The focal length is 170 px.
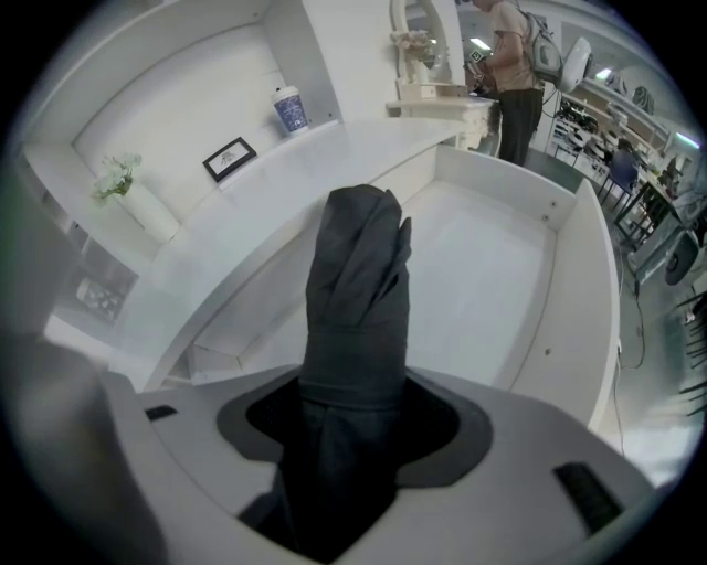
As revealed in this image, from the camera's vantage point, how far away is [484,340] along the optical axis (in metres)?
0.160

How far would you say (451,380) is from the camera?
75 mm

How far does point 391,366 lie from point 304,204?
0.145m

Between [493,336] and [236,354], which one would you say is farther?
[236,354]

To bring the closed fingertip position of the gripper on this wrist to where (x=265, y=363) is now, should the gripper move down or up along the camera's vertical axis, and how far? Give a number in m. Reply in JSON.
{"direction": "down", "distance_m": 0.057}

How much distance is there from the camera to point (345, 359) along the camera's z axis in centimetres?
8.1

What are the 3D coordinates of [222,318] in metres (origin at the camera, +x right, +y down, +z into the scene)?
(-0.159, 0.043, 0.167)

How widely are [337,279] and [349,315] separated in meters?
0.021

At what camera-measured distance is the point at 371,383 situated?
0.254 ft

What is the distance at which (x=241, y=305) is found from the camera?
17.9 cm

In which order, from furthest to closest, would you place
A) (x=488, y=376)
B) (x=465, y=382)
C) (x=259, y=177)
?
(x=259, y=177) → (x=488, y=376) → (x=465, y=382)

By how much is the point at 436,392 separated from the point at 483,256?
22.8cm

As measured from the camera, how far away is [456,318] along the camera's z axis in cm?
18.1

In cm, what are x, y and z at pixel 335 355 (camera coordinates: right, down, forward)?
(-1.0, 3.8, 8.3)

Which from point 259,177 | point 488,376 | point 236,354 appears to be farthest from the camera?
point 259,177

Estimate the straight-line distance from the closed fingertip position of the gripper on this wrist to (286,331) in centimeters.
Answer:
14.1

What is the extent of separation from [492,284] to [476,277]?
0.078 ft

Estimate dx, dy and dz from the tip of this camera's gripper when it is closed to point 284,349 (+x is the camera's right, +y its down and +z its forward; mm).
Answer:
(-88, 36, 99)

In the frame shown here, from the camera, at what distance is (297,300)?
0.775 feet

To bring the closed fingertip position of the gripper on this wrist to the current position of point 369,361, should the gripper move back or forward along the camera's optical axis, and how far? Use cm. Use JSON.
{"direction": "back", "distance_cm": 2.6}

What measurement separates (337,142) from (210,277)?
0.306m

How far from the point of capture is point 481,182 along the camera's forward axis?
0.868 ft

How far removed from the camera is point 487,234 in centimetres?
22.8

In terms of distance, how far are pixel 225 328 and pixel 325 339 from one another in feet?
0.573

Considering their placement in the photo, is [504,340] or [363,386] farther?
[504,340]

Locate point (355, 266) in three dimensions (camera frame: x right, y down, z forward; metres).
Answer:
(0.000, -0.009, 0.092)

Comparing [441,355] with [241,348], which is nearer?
[441,355]
